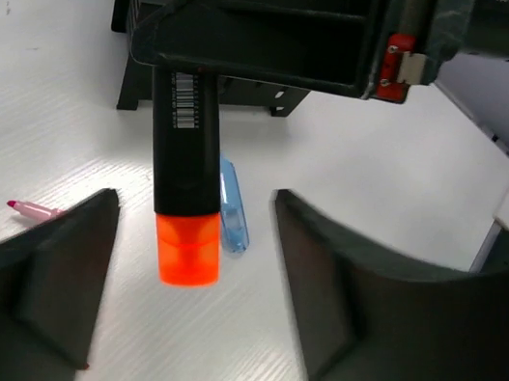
Robot self-check: advance 30 cm in gripper direction; still short of the black compartment box located at (x=132, y=80)? Answer yes or no. No.
Can you confirm the black compartment box located at (x=132, y=80) lies to the right of the end effector? Answer yes or no. No.
Compute the lateral displacement of the orange cap located at (x=188, y=250) from the center of the fingertips. Left 0.3 cm.
